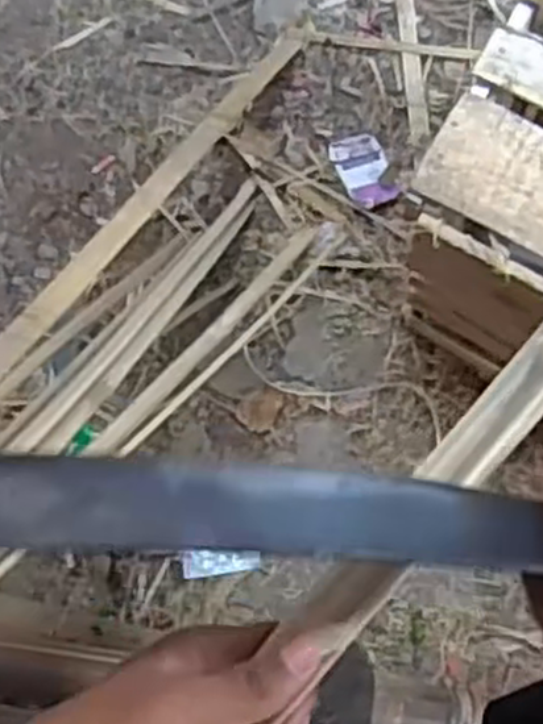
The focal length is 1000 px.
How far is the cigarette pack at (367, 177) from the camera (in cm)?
126.1
